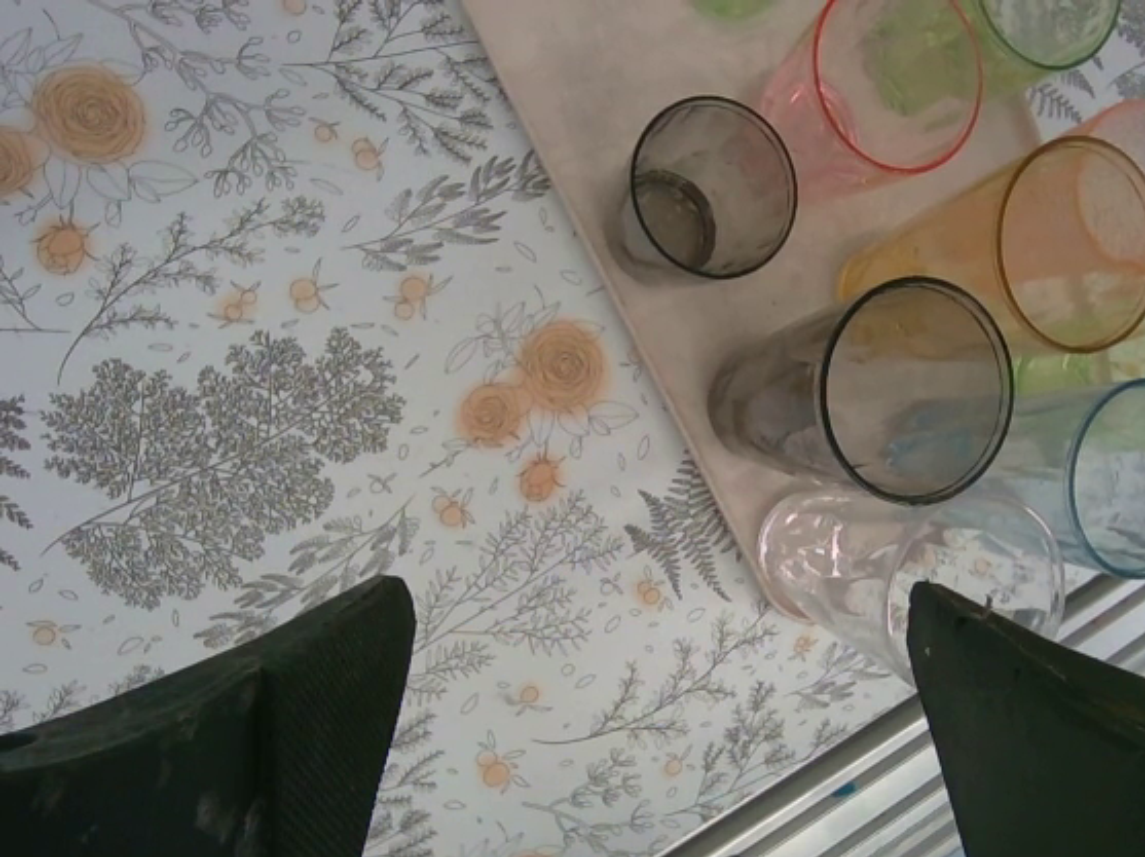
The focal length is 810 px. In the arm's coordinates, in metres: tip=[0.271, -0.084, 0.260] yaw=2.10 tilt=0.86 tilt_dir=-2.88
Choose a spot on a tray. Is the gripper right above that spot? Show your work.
Tray: at (586, 66)
Going straight down, the gripper lands at: (510, 509)
Error right in the picture ≈ 0.037 m
Error up in the picture ≈ 0.214 m
Picture right, in the arm's axes = (cos(yaw), sin(yaw)) = (cos(2.10), sin(2.10)) = (-0.505, 0.863)
Picture up, in the arm's axes = (-sin(yaw), cos(yaw)) = (-0.863, -0.505)
Move = error right × picture right + error up × picture up = 0.037 × (-0.505, 0.863) + 0.214 × (-0.863, -0.505) = (-0.203, -0.076) m
New position = tip + move = (0.271, -0.084) + (-0.203, -0.076) = (0.068, -0.160) m
Distance to move = √((-0.203)² + (-0.076)²) = 0.217 m
Lined up (within 0.02 m)? 0.217 ≥ 0.02, so no
